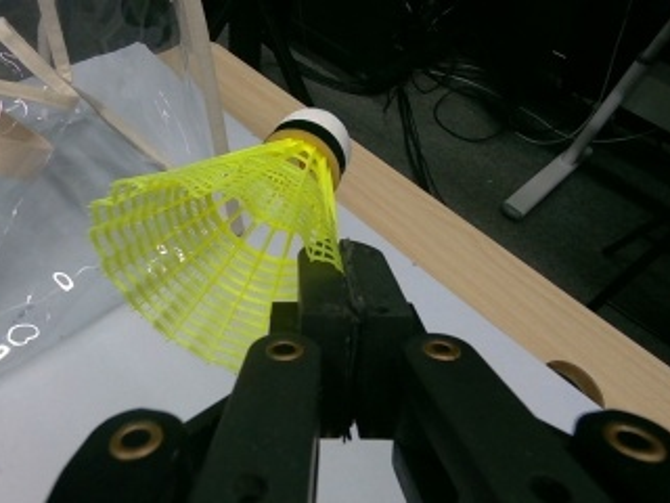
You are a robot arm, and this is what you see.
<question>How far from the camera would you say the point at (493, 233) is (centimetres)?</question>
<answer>approximately 134.1 centimetres</answer>
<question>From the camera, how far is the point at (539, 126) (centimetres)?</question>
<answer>approximately 169.3 centimetres</answer>
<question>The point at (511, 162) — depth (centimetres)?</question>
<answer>approximately 155.6 centimetres</answer>
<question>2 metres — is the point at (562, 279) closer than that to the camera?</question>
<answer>yes</answer>
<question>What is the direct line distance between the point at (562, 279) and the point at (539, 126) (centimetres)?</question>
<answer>approximately 67.9 centimetres</answer>
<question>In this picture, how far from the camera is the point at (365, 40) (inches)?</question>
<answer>approximately 62.4 inches</answer>
